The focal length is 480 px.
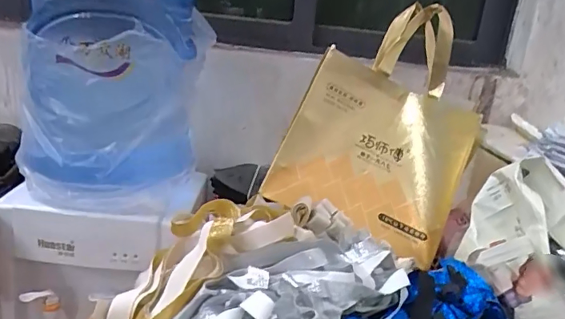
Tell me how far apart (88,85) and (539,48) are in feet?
3.21

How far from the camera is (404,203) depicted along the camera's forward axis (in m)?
0.86

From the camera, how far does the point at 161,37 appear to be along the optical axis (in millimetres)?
668

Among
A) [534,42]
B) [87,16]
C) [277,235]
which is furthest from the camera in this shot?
[534,42]

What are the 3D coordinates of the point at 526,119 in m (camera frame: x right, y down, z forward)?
(0.575, -0.093, 1.130)

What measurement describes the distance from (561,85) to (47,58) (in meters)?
1.08

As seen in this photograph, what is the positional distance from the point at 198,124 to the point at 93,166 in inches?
8.75

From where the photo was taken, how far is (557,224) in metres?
0.71

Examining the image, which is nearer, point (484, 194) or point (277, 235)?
point (277, 235)

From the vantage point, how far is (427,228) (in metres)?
0.84

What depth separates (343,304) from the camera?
1.831ft

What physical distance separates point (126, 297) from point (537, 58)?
1.02 metres

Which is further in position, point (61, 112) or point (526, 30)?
point (526, 30)

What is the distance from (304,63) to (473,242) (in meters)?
0.52

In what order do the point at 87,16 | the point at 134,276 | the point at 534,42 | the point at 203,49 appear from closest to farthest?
the point at 87,16, the point at 134,276, the point at 203,49, the point at 534,42

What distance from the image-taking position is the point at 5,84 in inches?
38.66

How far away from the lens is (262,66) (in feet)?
3.46

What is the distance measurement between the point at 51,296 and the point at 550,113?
3.643ft

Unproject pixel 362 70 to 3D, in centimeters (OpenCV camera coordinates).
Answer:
(14.8, -16.4, 89.0)

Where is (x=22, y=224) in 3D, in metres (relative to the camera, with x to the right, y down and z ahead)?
(-0.383, 0.095, 0.709)

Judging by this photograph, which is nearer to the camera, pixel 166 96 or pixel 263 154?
pixel 166 96

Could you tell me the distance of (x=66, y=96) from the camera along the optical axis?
0.65 meters

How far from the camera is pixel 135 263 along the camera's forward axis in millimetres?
712
